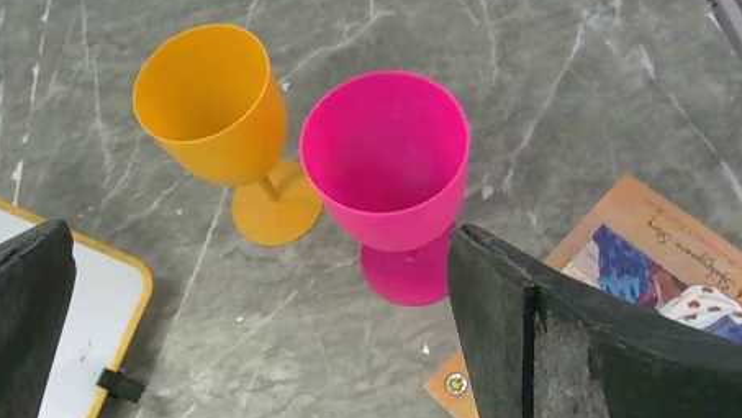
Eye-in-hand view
Getting the pink plastic goblet located at (387, 138) to the colourful printed booklet means moving it which way on screen, right or left?
Right
Does the pink plastic goblet located at (387, 138) measure more than 40 millimetres in width? Write 1 for yes and 0 for no.
1
I need the orange plastic goblet located at (208, 95) at the colourful printed booklet. Do I move it left or right in the picture?
Right
In the image, to move the colourful printed booklet to the pink plastic goblet located at (387, 138), is the direction down or up?
Up
The orange plastic goblet located at (208, 95) stays where it is. Does the colourful printed booklet need to move up or down in the image to get there?
Up
Is the orange plastic goblet located at (208, 95) narrow enough for a 200 millimetres grip? Write 1 for yes and 0 for no.
1
